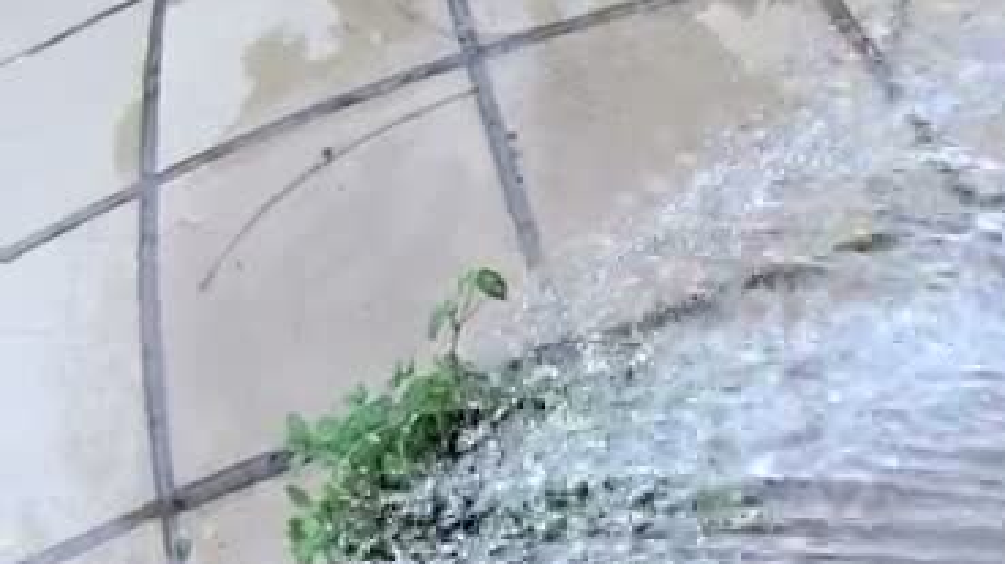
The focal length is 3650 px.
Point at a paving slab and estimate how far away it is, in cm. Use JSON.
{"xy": [322, 265], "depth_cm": 270.0}
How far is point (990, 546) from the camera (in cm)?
252.8
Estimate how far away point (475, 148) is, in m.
2.723
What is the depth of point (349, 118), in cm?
277.0
